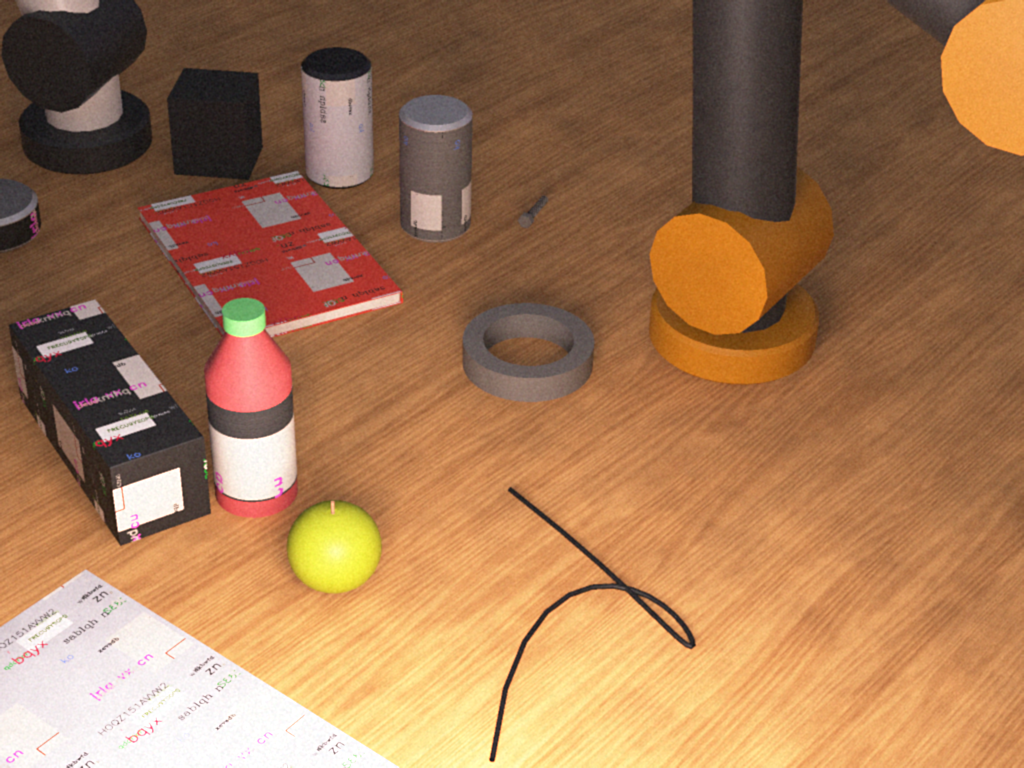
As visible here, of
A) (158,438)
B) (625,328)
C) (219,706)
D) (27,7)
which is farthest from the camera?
(27,7)

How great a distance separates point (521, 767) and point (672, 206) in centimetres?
72.8

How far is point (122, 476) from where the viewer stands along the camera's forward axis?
1288 mm

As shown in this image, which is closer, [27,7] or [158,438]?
[158,438]

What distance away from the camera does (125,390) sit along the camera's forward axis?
1.353 meters

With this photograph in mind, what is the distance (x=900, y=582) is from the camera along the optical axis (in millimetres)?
1313

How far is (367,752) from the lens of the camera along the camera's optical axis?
1.167 meters

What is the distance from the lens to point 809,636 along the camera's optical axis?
49.81 inches

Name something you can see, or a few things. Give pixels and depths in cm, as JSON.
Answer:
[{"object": "box", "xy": [215, 123], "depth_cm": 172.4}]

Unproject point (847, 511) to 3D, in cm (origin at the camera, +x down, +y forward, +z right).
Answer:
(9.7, 137.6, 25.5)

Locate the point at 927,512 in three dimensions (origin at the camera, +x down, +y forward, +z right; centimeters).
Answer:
(9.8, 137.8, 31.6)

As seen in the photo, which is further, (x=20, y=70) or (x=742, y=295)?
(x=20, y=70)

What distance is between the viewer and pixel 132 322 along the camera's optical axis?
1.555 meters

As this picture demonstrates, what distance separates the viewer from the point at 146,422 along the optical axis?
4.336 ft

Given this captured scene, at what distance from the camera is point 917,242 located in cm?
169.8

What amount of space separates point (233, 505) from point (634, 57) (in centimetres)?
86.3

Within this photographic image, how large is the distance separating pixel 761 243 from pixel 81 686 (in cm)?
62.0

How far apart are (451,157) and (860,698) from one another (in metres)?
0.646
